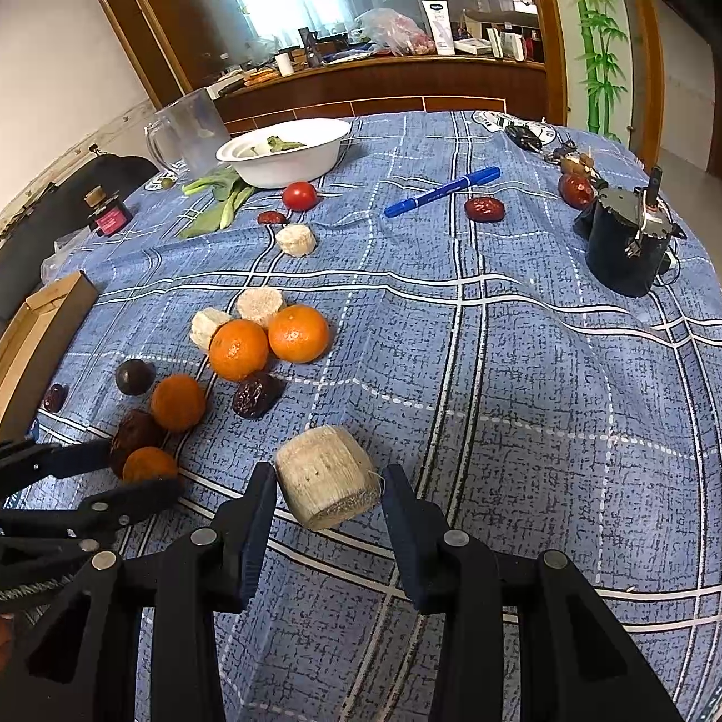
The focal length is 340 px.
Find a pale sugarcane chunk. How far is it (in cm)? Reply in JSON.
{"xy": [327, 483], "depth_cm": 10.7}
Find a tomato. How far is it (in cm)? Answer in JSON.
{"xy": [300, 196], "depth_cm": 27.5}
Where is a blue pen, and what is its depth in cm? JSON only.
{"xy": [441, 191], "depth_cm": 25.1}
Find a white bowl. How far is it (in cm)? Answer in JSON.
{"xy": [286, 152], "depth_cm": 26.5}
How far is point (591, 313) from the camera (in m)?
0.152
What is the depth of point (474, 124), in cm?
32.5
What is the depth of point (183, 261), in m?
0.304
